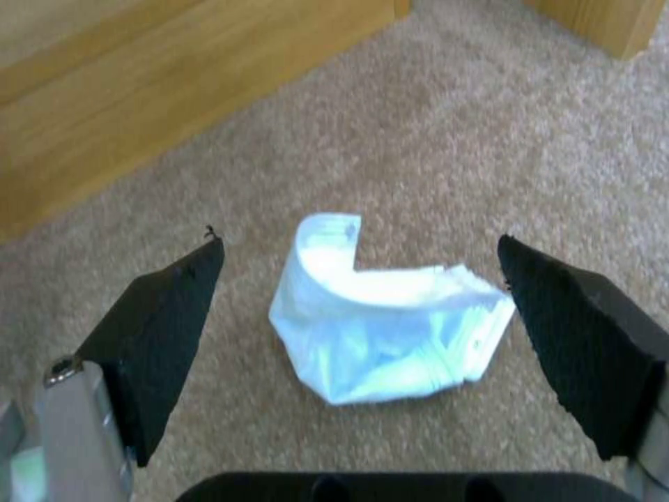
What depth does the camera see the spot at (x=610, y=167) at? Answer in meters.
0.208 m

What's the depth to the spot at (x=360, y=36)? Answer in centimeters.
33.1 cm

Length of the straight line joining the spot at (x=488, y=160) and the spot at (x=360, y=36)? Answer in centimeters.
16.8 cm

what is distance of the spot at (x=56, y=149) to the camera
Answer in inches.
10.8 in

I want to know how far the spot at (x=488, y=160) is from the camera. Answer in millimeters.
236 mm

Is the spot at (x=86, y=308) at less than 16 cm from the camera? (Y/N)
N

